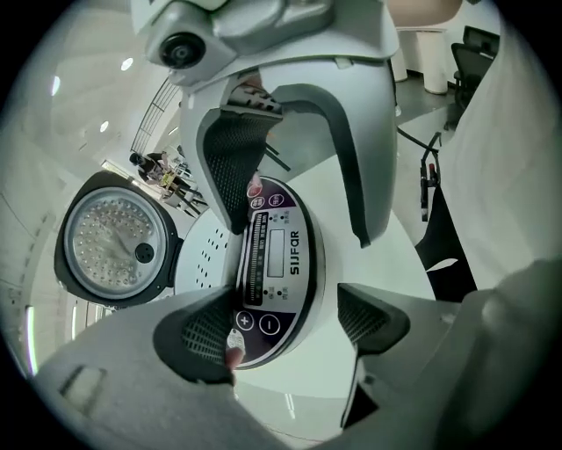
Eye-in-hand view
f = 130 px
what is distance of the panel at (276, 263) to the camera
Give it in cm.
10.1 centimetres
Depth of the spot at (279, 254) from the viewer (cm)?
10.3 centimetres
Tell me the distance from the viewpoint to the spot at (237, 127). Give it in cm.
10.2 centimetres
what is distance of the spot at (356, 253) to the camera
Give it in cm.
24.9 centimetres
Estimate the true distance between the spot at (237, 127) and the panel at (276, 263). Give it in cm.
12.4 centimetres
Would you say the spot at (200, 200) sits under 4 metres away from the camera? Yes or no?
yes
